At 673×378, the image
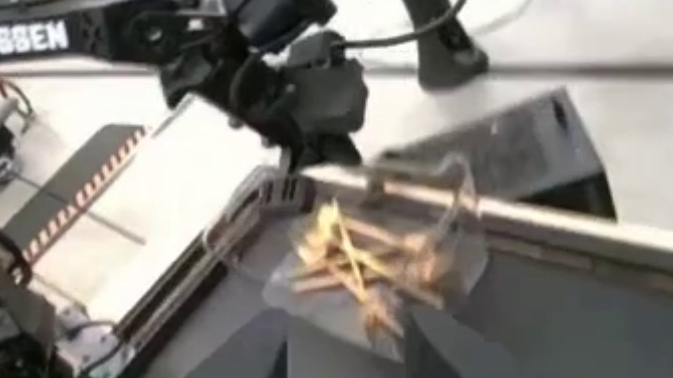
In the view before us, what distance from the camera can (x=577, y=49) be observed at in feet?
7.550

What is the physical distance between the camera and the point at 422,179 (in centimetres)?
73.7

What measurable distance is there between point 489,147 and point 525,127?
0.071 meters

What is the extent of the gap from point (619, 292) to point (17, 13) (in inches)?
20.74

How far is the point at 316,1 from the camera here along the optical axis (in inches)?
20.08

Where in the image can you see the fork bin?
(380, 254)

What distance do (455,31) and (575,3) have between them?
0.499m

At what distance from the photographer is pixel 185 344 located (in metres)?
0.735

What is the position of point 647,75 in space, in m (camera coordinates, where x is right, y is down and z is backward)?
(0.924, -0.336, -2.047)

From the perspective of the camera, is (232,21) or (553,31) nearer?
(232,21)

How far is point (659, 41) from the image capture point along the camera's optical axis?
2146 mm

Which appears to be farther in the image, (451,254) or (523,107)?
(523,107)

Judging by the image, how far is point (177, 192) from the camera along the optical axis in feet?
8.805

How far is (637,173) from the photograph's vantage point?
176.8 centimetres

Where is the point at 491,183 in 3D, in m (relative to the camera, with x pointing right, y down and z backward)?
(0.251, -0.007, -1.101)

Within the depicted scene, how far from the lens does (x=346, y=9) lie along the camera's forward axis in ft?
10.955

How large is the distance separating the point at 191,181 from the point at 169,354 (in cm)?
202.4

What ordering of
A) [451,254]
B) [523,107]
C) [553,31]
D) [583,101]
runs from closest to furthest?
[451,254]
[523,107]
[583,101]
[553,31]
